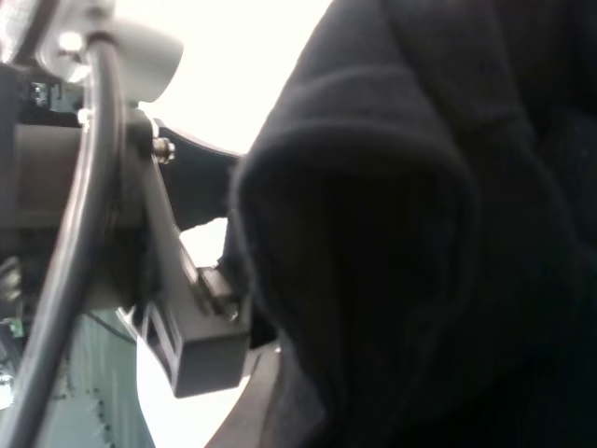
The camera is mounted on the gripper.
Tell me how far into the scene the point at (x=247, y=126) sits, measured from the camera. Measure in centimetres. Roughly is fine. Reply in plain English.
Depth: 32 centimeters.
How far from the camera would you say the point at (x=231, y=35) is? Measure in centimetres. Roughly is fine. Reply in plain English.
About 33 centimeters from the camera.
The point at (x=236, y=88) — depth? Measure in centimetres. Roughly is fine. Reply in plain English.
Close to 33 centimeters.
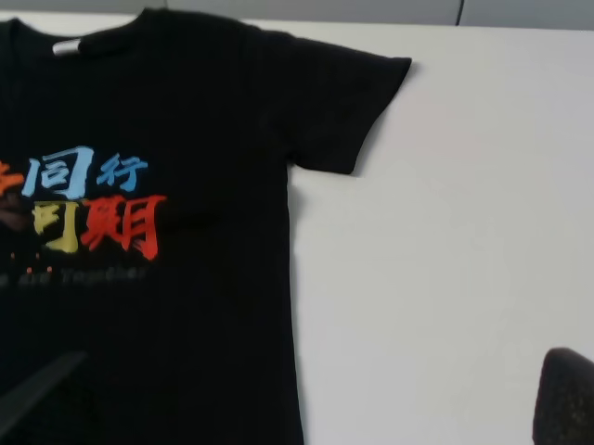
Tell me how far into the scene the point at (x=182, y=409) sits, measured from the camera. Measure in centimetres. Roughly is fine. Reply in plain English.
Depth: 37 centimeters.
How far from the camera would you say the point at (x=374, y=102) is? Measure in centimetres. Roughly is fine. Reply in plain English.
About 55 centimeters from the camera.
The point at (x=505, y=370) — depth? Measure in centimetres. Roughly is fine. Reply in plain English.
Close to 39 centimeters.
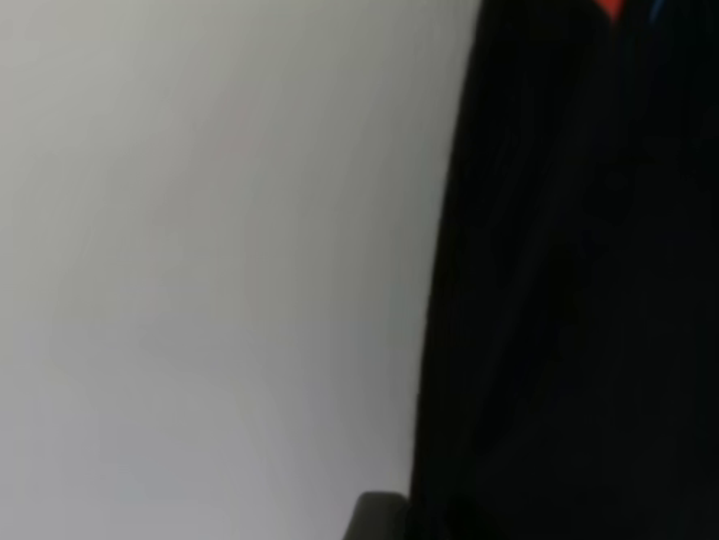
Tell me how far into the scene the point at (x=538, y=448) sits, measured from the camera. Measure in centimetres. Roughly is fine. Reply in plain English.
Depth: 28 centimeters.
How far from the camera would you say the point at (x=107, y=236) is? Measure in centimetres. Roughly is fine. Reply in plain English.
About 27 centimeters from the camera.
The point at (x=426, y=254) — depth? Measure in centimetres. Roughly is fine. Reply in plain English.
Close to 27 centimeters.
